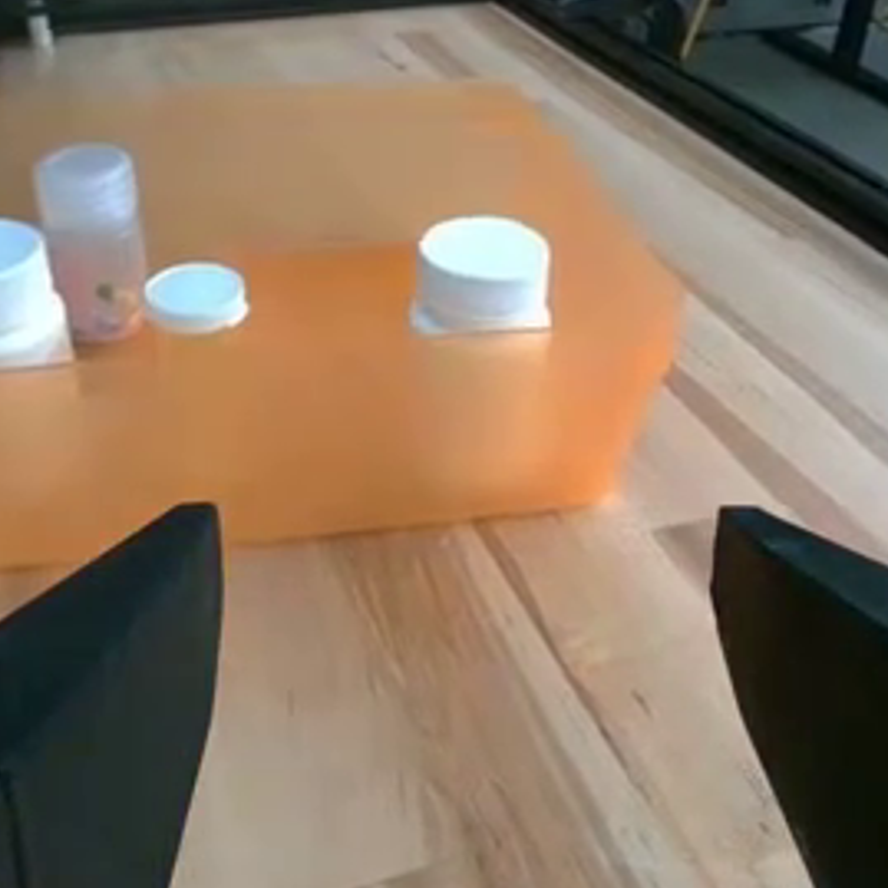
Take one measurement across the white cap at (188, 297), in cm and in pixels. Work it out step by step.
Actual size ≈ 2.5 cm
Edge pixels: (146, 297), (245, 297)
Apparent size = 245 - 146 = 99 px
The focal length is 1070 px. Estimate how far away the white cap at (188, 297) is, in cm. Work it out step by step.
Depth = focal length × actual size / apparent size = 1070 × 2.5 / 99 = 27.0 cm
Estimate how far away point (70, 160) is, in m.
0.347
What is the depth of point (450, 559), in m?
0.294
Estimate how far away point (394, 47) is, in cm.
66.8
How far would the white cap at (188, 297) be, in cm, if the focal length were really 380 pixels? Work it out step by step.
Depth = focal length × actual size / apparent size = 380 × 2.5 / 99 = 9.6 cm
